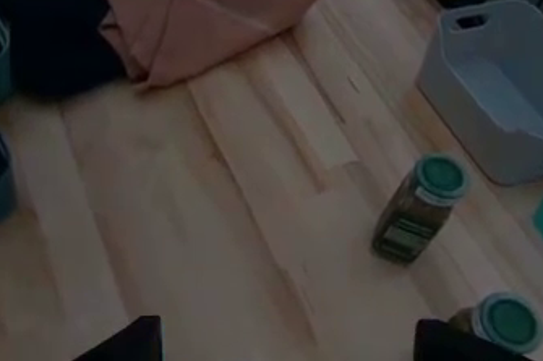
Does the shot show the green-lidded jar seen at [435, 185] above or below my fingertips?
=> In the shot, the green-lidded jar seen at [435, 185] is above the fingertips.
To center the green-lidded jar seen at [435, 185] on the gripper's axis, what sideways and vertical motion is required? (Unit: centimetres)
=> The gripper should go 13.4 centimetres to the right and 4.3 centimetres down.
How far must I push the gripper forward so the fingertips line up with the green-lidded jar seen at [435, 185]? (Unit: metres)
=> 0.303 metres or so.
